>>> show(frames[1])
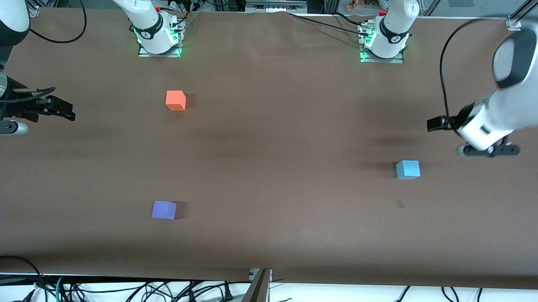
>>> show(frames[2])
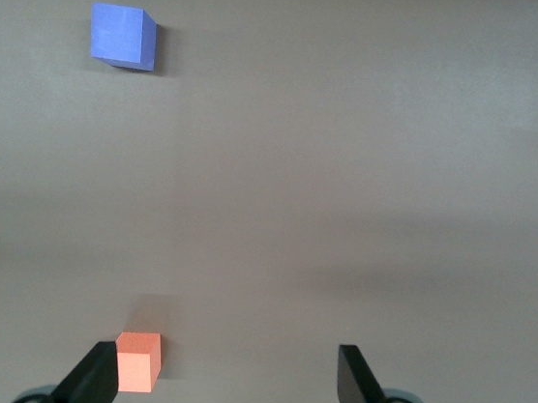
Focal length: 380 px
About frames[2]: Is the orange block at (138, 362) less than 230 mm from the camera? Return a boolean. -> false
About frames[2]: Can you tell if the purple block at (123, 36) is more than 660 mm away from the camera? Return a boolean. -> false
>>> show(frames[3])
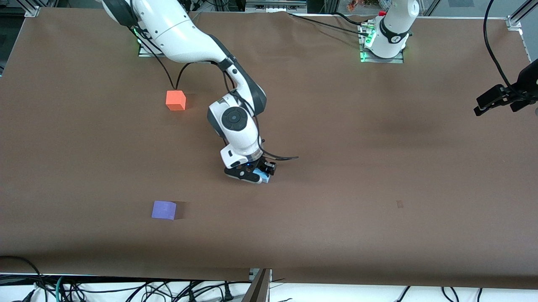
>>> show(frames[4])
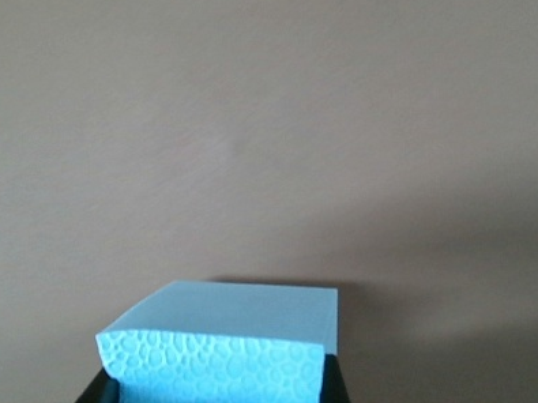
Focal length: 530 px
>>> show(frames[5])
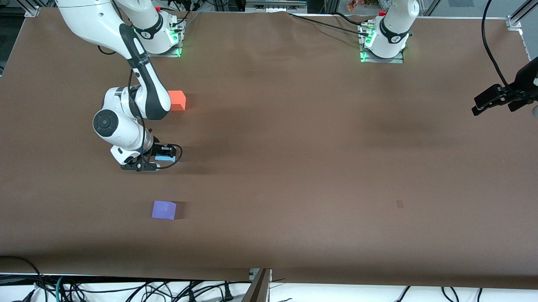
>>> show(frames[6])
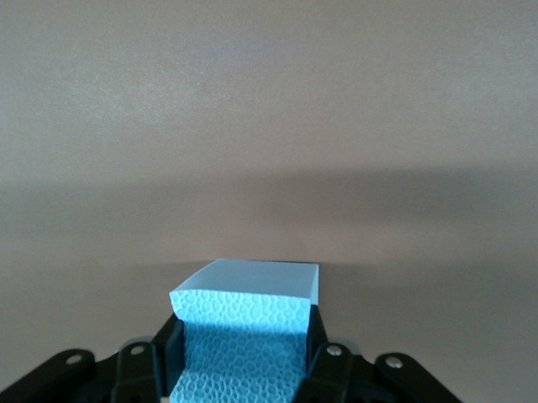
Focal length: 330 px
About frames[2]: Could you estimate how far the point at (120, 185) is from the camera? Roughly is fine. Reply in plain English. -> The point at (120, 185) is at a depth of 529 mm.
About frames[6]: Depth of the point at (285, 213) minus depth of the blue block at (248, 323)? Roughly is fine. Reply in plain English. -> Behind the blue block at (248, 323), at a greater camera distance, sits the point at (285, 213), by 47 mm.
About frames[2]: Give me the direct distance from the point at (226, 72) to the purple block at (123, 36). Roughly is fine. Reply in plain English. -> Going straight from the point at (226, 72) to the purple block at (123, 36) covers 134 mm.
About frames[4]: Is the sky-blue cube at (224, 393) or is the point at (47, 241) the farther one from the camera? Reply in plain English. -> Comparing the sky-blue cube at (224, 393) with the point at (47, 241), the object at greater depth is the point at (47, 241).
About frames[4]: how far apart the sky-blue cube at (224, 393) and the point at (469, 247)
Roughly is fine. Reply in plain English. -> The direct distance between the sky-blue cube at (224, 393) and the point at (469, 247) works out to 112 mm.
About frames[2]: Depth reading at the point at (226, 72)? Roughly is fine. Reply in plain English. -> The point at (226, 72) lies at roughly 508 mm from the camera.
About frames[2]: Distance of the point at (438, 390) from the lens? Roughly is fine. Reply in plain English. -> Along the camera's viewing axis, the point at (438, 390) is 614 mm out.
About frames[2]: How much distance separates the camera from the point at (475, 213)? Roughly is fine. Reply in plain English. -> The range from the camera to the point at (475, 213) is 561 mm.
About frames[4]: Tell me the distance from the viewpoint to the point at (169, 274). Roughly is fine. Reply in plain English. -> Seen from the camera, the point at (169, 274) lies at a depth of 220 mm.
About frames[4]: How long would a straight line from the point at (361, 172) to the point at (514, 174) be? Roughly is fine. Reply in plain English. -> The Euclidean distance from the point at (361, 172) to the point at (514, 174) measures 56 mm.
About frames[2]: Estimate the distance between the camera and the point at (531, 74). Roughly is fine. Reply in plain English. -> From the lens, the point at (531, 74) is about 527 mm away.
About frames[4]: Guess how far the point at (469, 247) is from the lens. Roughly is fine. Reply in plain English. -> From where the picture was taken, the point at (469, 247) is about 199 mm away.
